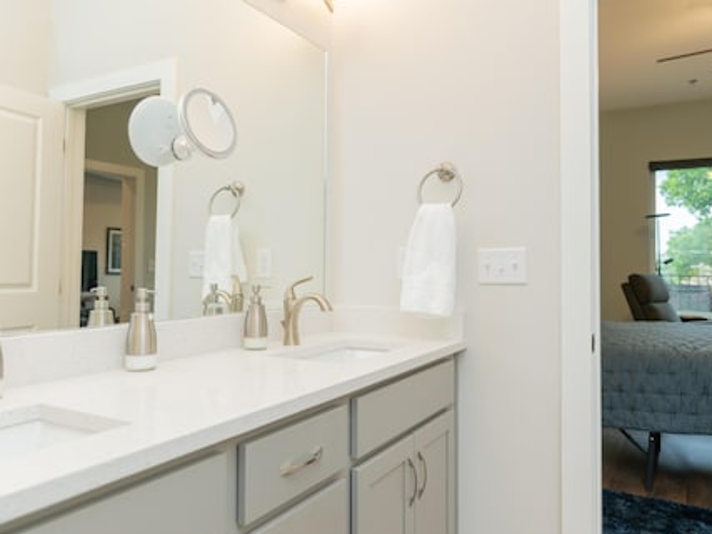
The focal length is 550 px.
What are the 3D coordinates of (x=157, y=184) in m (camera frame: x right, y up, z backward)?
(-0.55, 0.23, -1.54)

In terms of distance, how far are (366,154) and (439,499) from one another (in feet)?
4.02

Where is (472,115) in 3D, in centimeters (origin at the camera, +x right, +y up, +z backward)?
(40, 52, -187)

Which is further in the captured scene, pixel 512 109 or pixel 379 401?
pixel 512 109

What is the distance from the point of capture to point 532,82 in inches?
69.3

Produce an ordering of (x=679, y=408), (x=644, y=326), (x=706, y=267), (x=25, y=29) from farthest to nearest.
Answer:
1. (x=706, y=267)
2. (x=644, y=326)
3. (x=679, y=408)
4. (x=25, y=29)

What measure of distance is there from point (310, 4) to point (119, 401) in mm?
1629

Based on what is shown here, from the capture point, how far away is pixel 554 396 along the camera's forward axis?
1.73m

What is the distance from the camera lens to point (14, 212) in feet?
3.96

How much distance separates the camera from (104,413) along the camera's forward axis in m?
0.99

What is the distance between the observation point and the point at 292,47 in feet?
6.69

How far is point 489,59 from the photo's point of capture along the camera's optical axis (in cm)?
184

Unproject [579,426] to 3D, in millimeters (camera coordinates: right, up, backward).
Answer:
(677, -480, -1674)

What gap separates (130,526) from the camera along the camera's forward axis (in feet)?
2.62

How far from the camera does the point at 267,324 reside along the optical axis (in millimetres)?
1780

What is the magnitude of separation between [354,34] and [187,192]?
987 mm

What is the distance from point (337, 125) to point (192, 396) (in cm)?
136

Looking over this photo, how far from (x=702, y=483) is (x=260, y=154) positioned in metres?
2.73

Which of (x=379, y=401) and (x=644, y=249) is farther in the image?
(x=644, y=249)

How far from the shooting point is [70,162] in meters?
1.32

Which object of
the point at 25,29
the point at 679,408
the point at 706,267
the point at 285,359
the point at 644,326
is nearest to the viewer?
the point at 25,29

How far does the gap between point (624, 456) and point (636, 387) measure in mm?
708

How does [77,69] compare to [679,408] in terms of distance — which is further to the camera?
[679,408]
